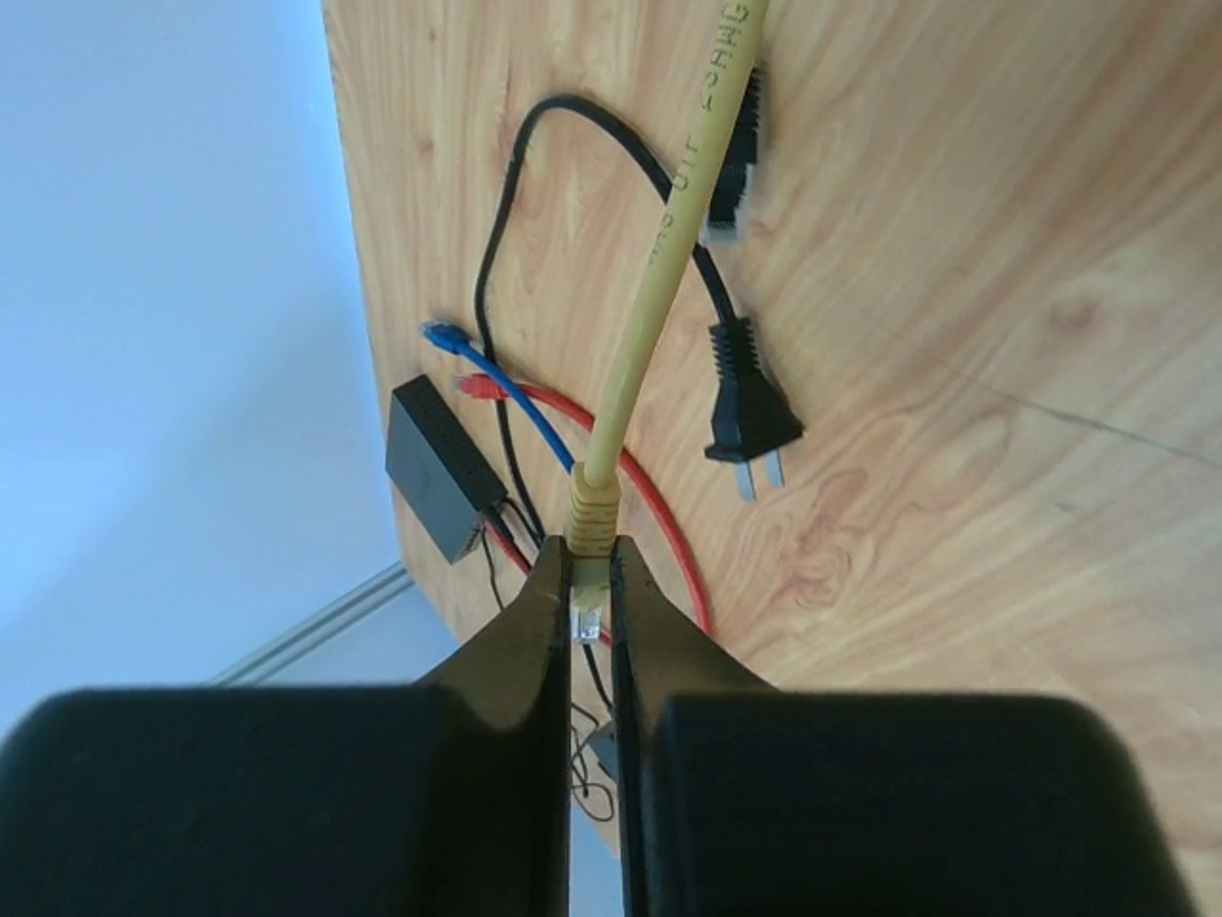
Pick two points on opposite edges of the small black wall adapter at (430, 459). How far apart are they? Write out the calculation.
Actual span ~ 10.4 cm
Endpoints: (392, 403), (480, 530)
Apparent span = sqrt((480 - 392)**2 + (530 - 403)**2) = 155 px
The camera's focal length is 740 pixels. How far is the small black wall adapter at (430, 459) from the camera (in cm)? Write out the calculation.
Distance = focal length * actual span / apparent span = 740 * 10.4 / 155 = 49.7 cm
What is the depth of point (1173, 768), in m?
0.186
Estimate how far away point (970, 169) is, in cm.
15.2
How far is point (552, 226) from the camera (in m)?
0.287
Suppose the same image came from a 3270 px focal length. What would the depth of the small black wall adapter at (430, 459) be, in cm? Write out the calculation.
Distance = focal length * actual span / apparent span = 3270 * 10.4 / 155 = 219.4 cm
